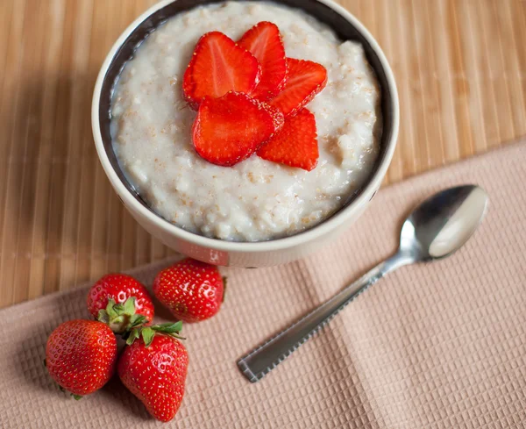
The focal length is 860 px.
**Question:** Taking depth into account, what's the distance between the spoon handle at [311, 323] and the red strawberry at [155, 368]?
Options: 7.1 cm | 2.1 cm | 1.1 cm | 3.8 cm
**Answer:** 7.1 cm

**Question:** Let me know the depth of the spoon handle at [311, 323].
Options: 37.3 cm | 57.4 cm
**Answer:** 37.3 cm

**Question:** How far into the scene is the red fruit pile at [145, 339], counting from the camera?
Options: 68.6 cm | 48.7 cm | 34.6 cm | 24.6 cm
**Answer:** 34.6 cm

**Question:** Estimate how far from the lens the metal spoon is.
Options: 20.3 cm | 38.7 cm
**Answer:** 38.7 cm

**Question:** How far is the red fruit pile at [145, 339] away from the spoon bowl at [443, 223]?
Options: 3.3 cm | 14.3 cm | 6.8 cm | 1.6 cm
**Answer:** 14.3 cm

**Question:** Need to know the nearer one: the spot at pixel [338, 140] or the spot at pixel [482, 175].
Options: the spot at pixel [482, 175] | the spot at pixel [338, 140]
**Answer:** the spot at pixel [338, 140]

